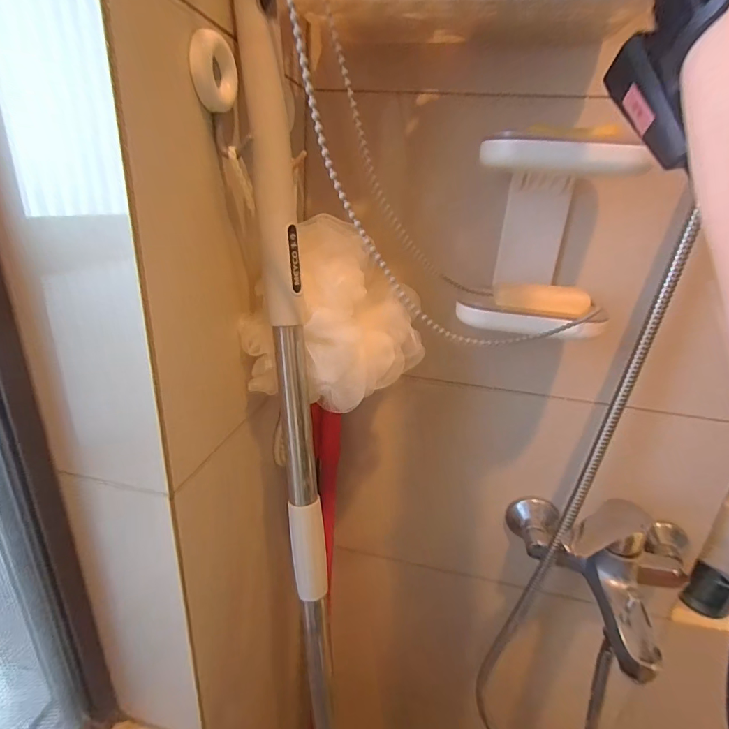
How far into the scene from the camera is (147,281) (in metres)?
0.240

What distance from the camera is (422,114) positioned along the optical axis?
41.1 cm

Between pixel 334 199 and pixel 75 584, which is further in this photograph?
pixel 334 199

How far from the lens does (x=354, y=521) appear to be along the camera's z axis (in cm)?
62.3

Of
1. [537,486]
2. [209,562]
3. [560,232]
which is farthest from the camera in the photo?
[537,486]

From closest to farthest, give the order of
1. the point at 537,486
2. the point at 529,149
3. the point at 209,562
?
the point at 529,149 → the point at 209,562 → the point at 537,486

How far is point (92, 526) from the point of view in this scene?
0.346m

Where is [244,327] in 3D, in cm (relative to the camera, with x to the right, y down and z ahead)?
(-10.0, -3.1, 34.6)

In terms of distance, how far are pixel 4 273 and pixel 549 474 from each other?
559mm

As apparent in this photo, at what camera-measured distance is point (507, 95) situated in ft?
1.273

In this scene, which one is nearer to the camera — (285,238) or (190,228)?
(190,228)

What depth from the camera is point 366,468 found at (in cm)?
57.4

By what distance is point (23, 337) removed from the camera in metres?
0.268

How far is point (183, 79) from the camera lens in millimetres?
245

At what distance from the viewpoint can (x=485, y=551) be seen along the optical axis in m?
0.588

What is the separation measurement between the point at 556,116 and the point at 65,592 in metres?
0.587

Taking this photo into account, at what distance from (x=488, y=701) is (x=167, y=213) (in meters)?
0.818

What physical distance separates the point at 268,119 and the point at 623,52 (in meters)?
0.212

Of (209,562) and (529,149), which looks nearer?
(529,149)

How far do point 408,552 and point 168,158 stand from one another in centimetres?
59.6

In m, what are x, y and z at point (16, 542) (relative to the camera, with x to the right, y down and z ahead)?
(-0.256, 0.131, 0.305)

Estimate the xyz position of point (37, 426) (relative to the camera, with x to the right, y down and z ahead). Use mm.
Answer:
(-228, 43, 289)

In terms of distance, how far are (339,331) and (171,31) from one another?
0.210 m
